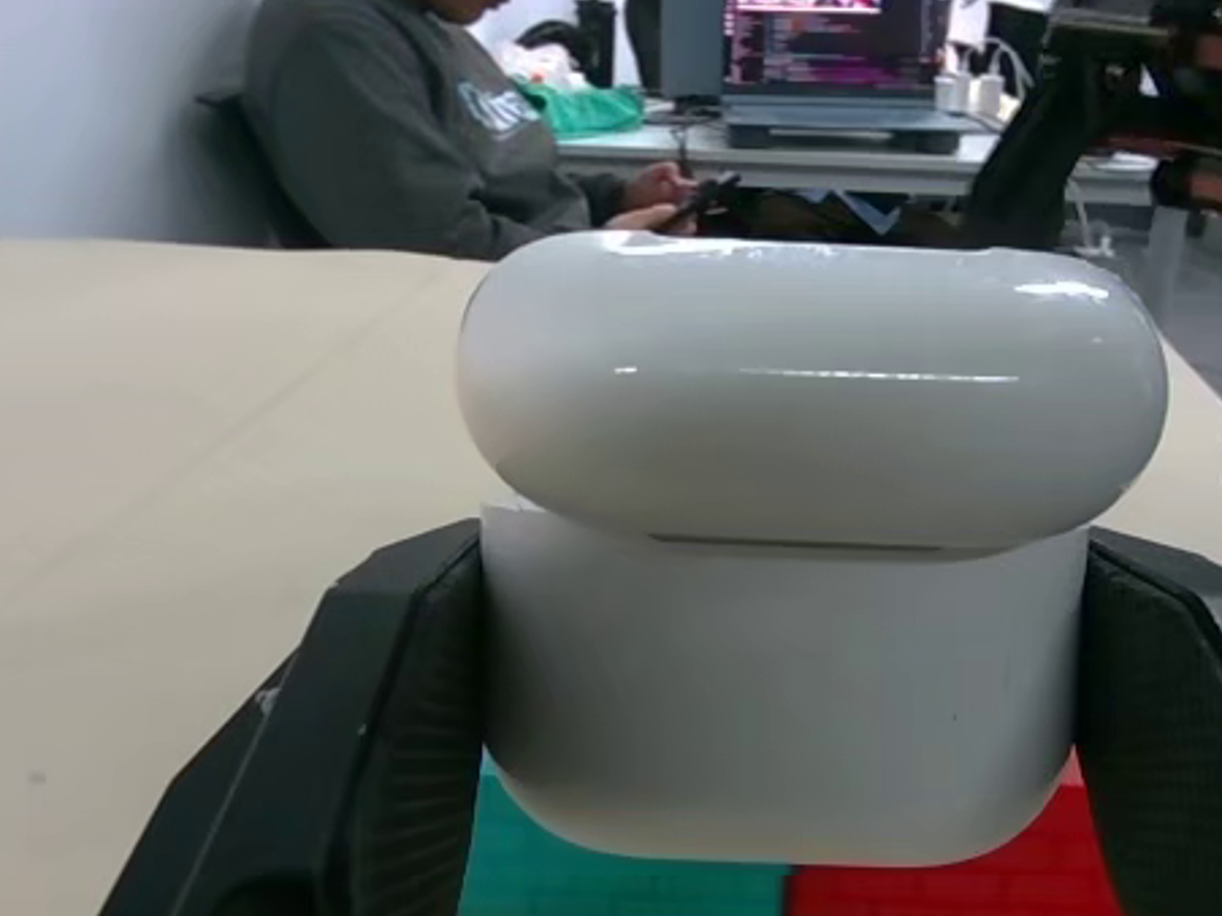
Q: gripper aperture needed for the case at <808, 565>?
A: From the image, the width of the case at <808, 565> is estimated at 0.050 m.
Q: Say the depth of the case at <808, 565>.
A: The distance from the camera to the case at <808, 565> is 0.081 m.
